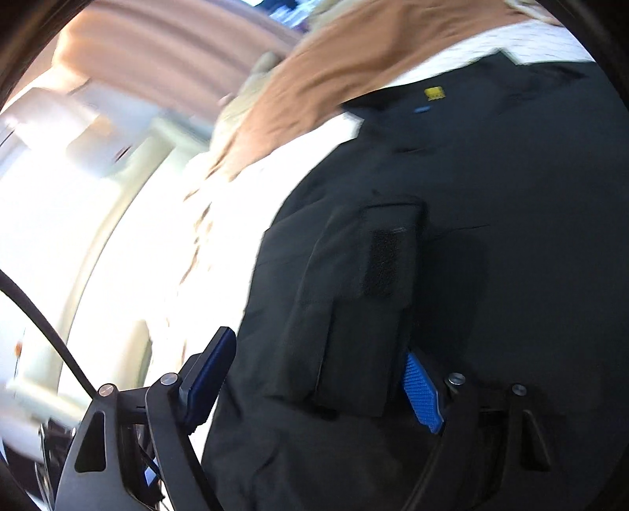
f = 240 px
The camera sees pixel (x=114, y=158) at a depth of 1015 mm.
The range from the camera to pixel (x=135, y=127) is 1135 mm.
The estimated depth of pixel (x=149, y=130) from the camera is 1179 mm.
